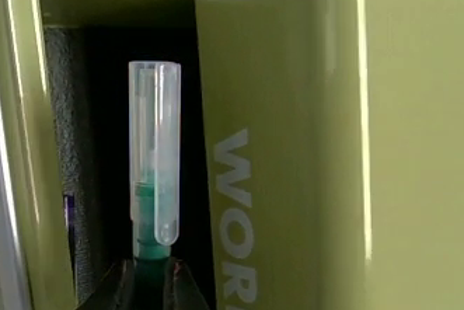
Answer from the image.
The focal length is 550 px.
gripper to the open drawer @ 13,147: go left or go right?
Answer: left
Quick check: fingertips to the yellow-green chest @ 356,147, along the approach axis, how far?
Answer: 3.1cm
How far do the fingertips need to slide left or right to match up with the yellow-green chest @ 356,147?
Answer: 5.8cm to the right
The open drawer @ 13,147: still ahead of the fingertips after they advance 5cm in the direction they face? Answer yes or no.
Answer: no
